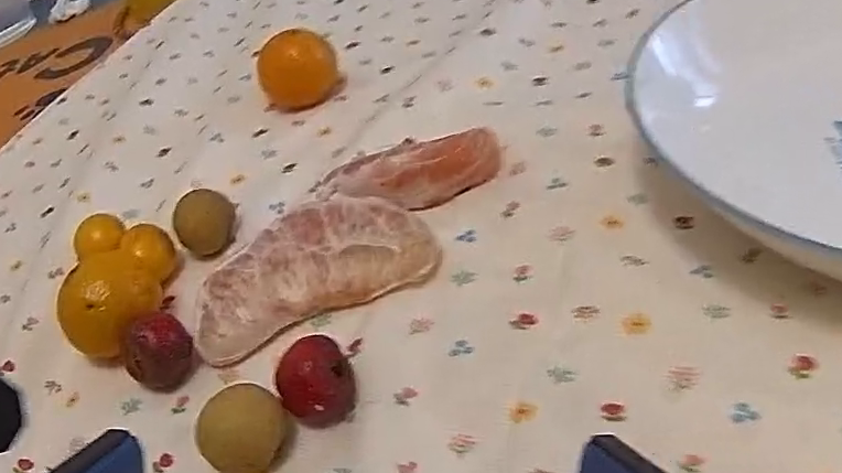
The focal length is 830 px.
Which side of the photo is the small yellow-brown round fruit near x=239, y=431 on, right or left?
left
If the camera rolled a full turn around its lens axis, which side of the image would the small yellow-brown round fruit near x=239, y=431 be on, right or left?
left
